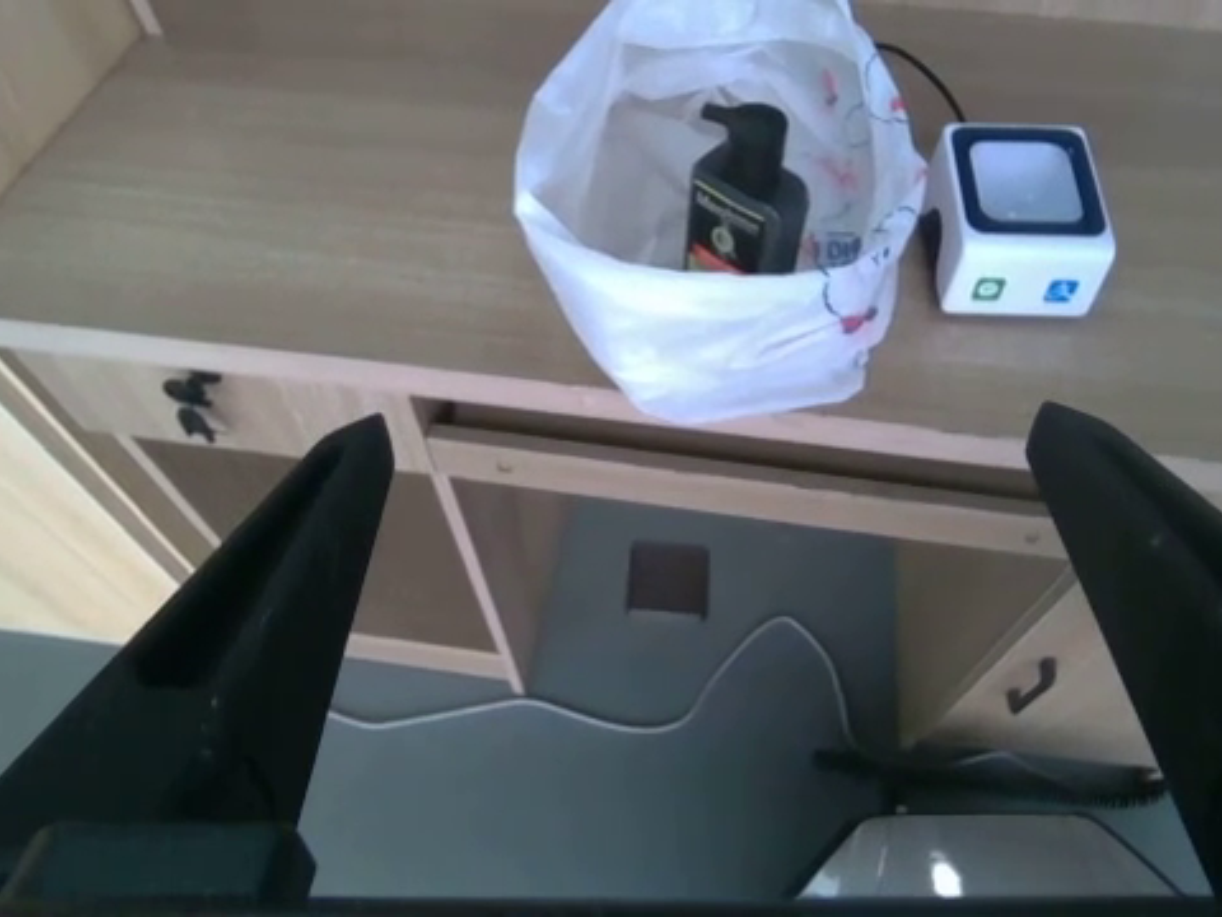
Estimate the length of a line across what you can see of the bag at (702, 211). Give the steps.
Physical size ≈ 22.3 cm
Edge pixels: (515, 211), (917, 211)
Size in pixels = 917 - 515 = 402 px
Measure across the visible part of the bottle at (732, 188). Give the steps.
Physical size ≈ 6.2 cm
Edge pixels: (692, 186), (806, 192)
Size in pixels = √((806 - 692)² + (192 - 186)²) = 114 px
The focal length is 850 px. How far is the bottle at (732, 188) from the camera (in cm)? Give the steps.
Depth = focal length · physical size / size in pixels = 850 · 6.2 / 114 = 46.2 cm
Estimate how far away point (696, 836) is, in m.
1.019
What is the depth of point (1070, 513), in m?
0.116
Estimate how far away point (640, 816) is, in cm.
103.2
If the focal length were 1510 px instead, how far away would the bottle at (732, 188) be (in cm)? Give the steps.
Depth = focal length · physical size / size in pixels = 1510 · 6.2 / 114 = 82.1 cm
